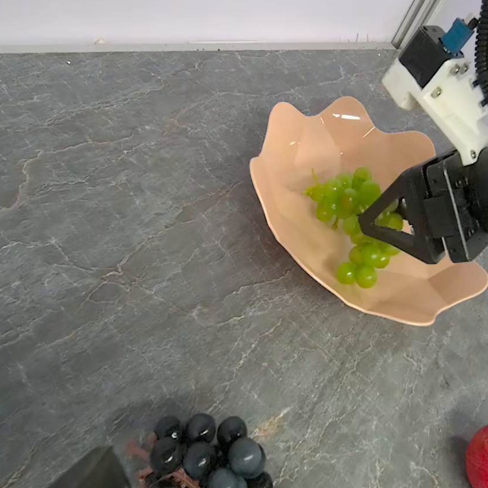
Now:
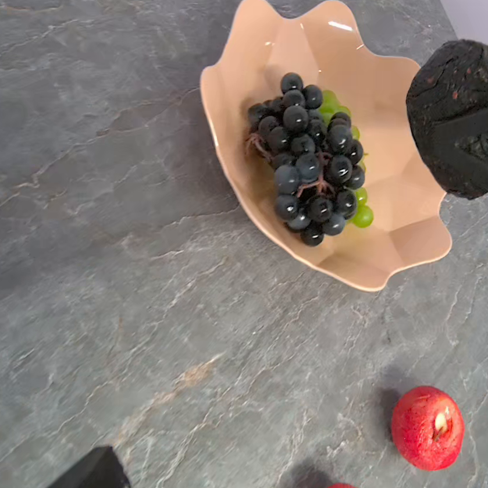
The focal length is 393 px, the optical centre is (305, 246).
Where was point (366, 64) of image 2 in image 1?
[380, 142]
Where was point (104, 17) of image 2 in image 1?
[163, 138]
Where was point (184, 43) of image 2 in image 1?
[226, 149]
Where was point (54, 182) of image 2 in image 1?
[134, 269]
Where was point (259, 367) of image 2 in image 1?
[326, 419]
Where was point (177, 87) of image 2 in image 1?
[225, 183]
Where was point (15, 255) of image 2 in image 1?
[106, 332]
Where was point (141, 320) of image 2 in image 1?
[214, 381]
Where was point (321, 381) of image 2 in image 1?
[388, 430]
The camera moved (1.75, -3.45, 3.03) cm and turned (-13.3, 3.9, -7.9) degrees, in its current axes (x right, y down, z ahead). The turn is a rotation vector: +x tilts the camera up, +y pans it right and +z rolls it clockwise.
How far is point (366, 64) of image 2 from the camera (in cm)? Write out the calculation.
Match in image 1: (380, 142)
Lens distortion: small, but non-square pixels can throw off triangulation
Depth by eye: about 39.4 cm
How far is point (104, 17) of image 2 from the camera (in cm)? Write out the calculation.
Match in image 1: (163, 138)
Lens distortion: small, but non-square pixels can throw off triangulation
Depth by eye: about 32.4 cm
